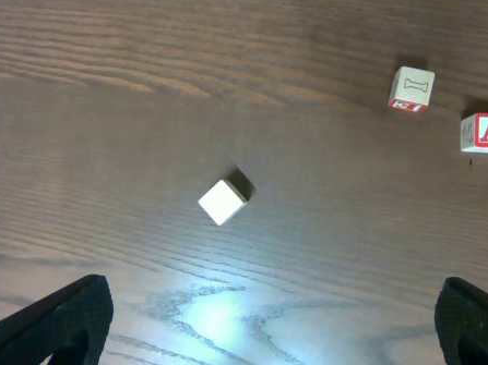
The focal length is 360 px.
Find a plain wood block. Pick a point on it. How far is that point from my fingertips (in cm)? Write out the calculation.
Where the fingertips would meet: pixel (266, 294), depth ≈ 9.5 cm
Plain wood block: pixel (222, 201), depth ≈ 31.9 cm
Ahead = object depth − fingertip depth = 31.9 − 9.5 = 22.4 cm
Right of the fingertips ≈ -4.2 cm
Down from the fingertips ≈ -0.5 cm
Distance = √(ahead² + right² + down²) = √(22.4² + (-4.2)² + (-0.5)²) = 22.8 cm
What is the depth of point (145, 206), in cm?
35.7
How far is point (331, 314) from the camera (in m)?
0.33
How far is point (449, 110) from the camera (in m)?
0.33
